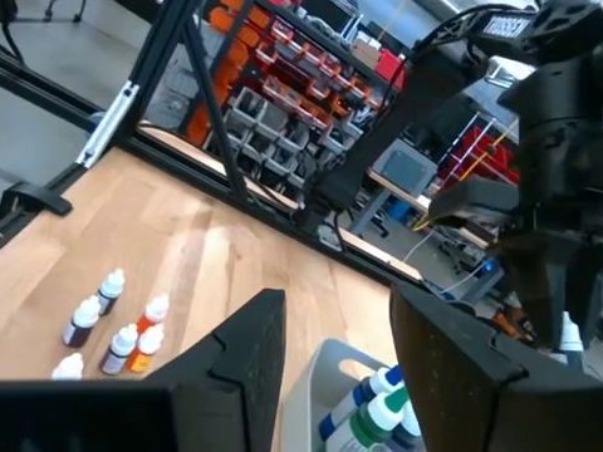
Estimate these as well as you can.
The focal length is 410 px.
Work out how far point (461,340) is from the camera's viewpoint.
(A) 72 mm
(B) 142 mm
A
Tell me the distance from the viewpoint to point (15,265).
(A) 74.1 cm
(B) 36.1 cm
B
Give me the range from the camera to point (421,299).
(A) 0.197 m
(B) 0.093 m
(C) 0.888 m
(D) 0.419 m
B
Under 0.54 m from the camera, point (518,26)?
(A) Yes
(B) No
A
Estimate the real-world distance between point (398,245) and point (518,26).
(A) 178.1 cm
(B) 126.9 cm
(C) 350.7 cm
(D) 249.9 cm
C
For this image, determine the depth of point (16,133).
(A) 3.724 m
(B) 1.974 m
B
